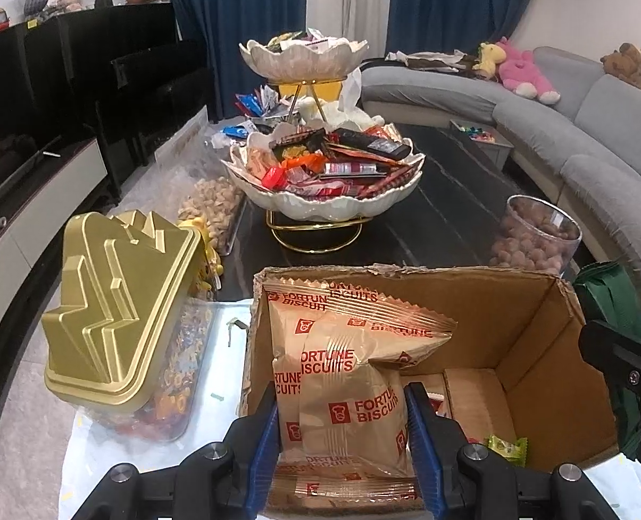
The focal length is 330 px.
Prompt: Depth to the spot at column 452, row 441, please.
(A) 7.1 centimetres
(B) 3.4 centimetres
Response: (A)

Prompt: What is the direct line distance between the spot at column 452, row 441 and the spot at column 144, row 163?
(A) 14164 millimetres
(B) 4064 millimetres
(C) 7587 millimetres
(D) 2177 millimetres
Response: (D)

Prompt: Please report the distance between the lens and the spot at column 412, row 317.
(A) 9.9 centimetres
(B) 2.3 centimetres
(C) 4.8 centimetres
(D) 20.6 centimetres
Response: (A)

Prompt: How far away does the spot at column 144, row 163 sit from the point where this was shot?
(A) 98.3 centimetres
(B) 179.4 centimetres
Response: (B)

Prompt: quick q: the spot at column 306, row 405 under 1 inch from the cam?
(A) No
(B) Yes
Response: (A)

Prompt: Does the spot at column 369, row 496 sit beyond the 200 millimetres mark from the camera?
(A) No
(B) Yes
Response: (A)

